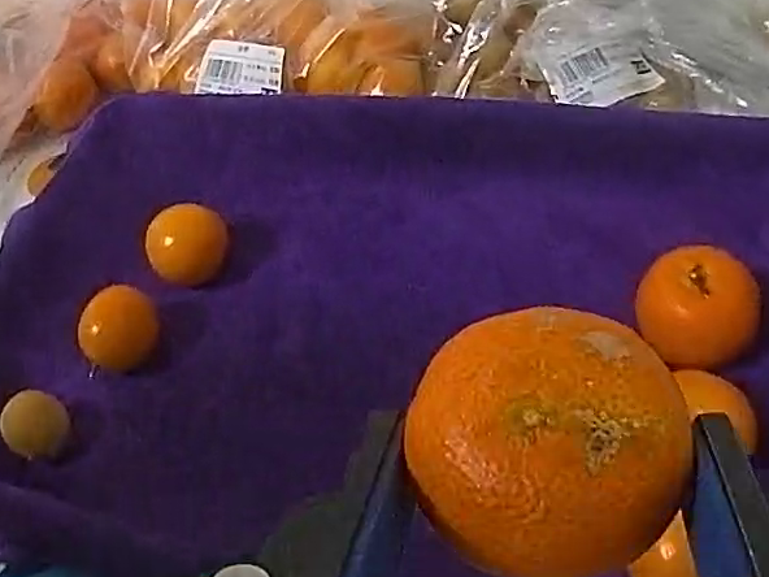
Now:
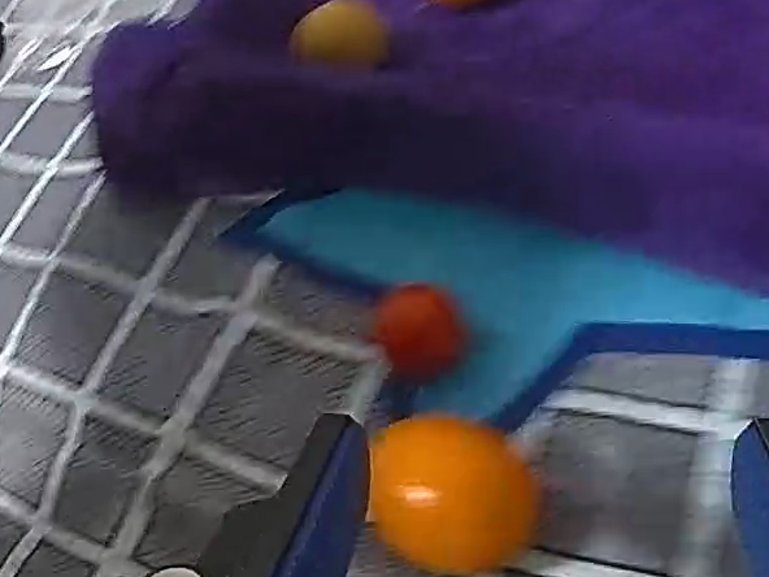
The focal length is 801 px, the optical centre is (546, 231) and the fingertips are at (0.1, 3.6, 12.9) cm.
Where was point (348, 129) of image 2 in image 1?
[44, 526]
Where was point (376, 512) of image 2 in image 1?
out of view
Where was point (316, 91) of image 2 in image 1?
[15, 497]
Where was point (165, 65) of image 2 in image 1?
out of view
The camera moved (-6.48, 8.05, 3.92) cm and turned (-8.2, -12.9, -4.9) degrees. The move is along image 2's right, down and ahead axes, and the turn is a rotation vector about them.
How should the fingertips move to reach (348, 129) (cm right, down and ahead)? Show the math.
Same point in image 1: (44, 526)
Lens distortion: too large to triangulate
Estimated depth ≈ 21.0 cm
Right of the camera ≈ -5.3 cm
Down from the camera ≈ -2.8 cm
From the fingertips = (right, down, depth) - fingertips = (-5.3, -2.8, 21.0) - (0.1, 3.6, 12.9) = (-5.4, -6.4, 8.1) cm
Between the fingers? no
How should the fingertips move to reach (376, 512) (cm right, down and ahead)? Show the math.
Same point in image 1: out of view, so can't triangulate
Estimated depth ≈ 15.1 cm
Right of the camera ≈ -3.4 cm
Down from the camera ≈ 5.6 cm
From the fingertips = (right, down, depth) - fingertips = (-3.4, 5.6, 15.1) - (0.1, 3.6, 12.9) = (-3.5, 2.0, 2.2) cm
Between the fingers? no
